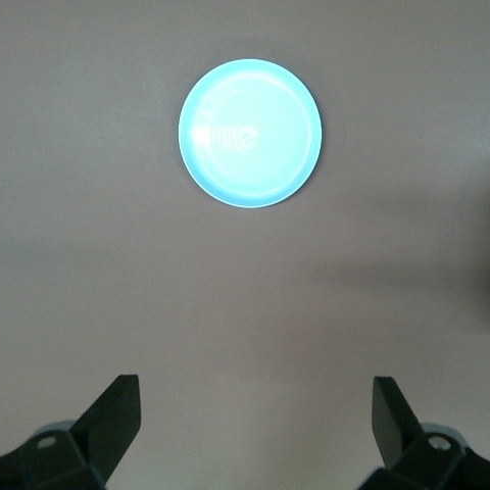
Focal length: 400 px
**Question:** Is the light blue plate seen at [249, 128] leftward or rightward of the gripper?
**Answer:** left

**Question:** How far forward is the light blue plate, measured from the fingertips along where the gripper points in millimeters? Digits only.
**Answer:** 373

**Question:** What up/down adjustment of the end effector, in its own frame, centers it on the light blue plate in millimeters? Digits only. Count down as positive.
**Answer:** -190

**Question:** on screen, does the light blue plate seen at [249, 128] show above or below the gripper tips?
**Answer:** above

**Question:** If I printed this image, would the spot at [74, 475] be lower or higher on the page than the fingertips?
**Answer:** lower

